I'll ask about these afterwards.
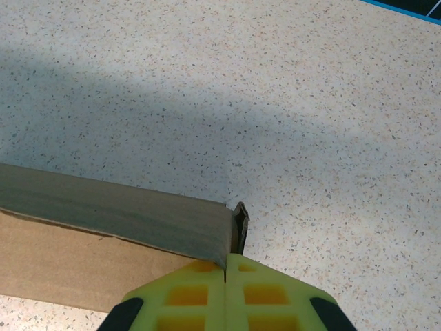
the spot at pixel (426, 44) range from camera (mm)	344
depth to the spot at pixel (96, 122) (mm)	308
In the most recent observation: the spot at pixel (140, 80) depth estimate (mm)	325
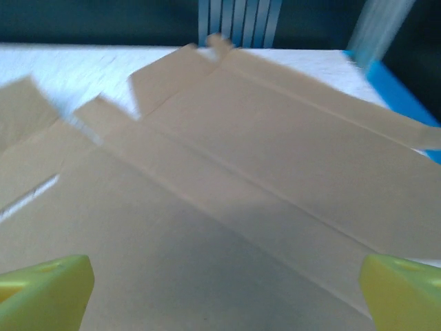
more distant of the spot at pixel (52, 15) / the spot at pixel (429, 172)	spot at pixel (52, 15)
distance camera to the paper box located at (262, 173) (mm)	267
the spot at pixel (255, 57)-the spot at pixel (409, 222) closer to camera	spot at pixel (409, 222)
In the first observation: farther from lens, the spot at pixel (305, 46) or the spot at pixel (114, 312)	spot at pixel (305, 46)
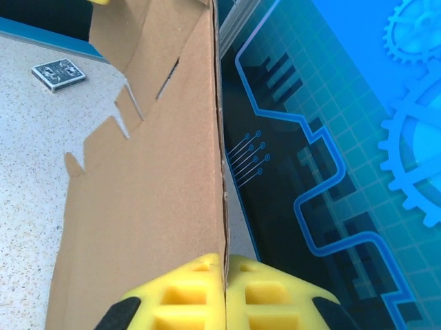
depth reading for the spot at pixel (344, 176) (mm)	515
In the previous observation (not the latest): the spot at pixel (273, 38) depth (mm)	447
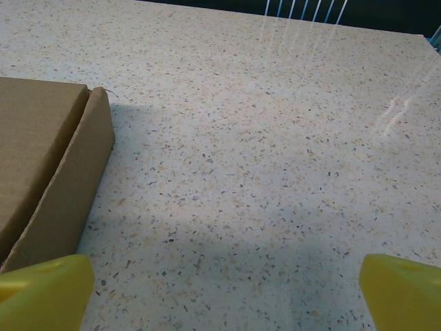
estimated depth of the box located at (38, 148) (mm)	136
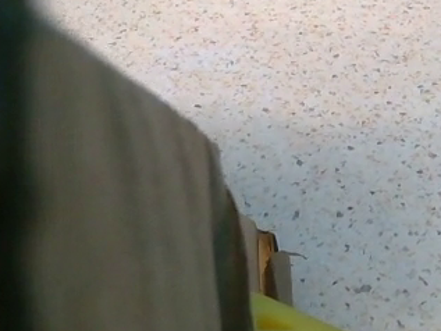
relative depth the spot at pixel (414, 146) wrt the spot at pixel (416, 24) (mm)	-59
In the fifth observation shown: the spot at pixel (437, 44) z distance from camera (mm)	327
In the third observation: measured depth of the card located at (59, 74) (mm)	610
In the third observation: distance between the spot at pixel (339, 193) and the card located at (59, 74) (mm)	661
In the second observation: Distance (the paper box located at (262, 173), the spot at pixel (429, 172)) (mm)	181
